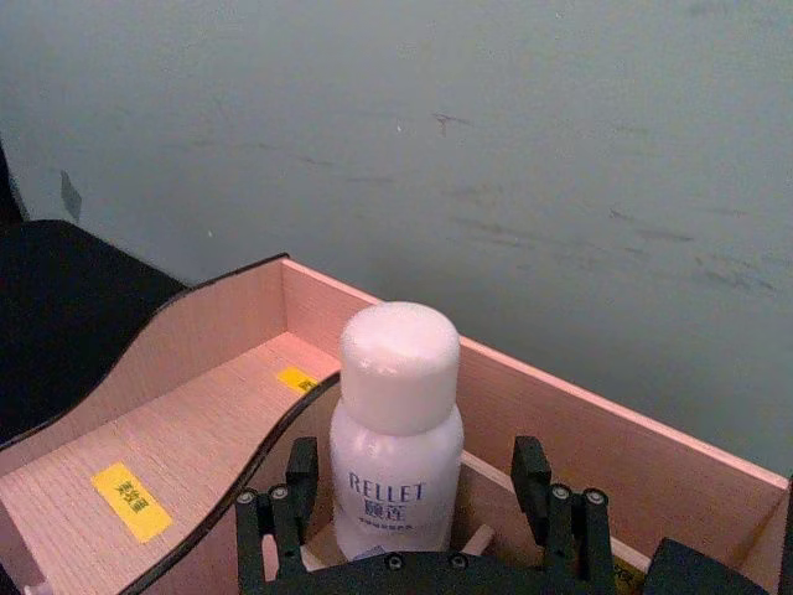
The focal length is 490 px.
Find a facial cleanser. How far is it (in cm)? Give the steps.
Location: (397, 459)
Endpoints: (330, 433), (463, 426)
Span in the image = sqrt((463 - 330)**2 + (433 - 426)**2) = 133 px
Real span ~ 4.2 cm
Depth = focal length * real span / span in the image = 490 * 4.2 / 133 = 15.5 cm
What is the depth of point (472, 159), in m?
0.288
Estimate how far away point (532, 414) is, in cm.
22.1
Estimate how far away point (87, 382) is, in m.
0.414
